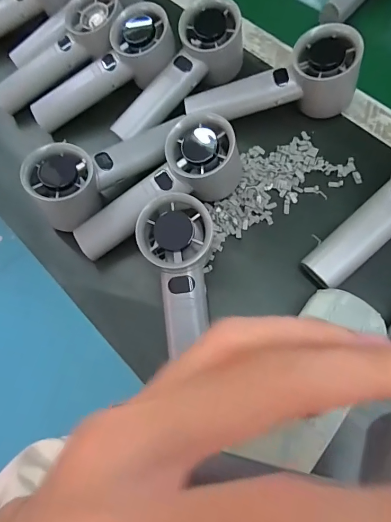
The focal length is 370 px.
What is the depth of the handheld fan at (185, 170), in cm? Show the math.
Opposite edges: (226, 120), (91, 260)
Real size ≈ 16.9 cm
Size in the image = √((226 - 91)² + (260 - 120)²) = 194 px
Depth = focal length × real size / size in the image = 370 × 16.9 / 194 = 32.2 cm
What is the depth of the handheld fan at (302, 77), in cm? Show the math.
Opposite edges: (186, 114), (347, 25)
Real size ≈ 16.8 cm
Size in the image = √((347 - 186)² + (114 - 25)²) = 184 px
Depth = focal length × real size / size in the image = 370 × 16.8 / 184 = 33.8 cm
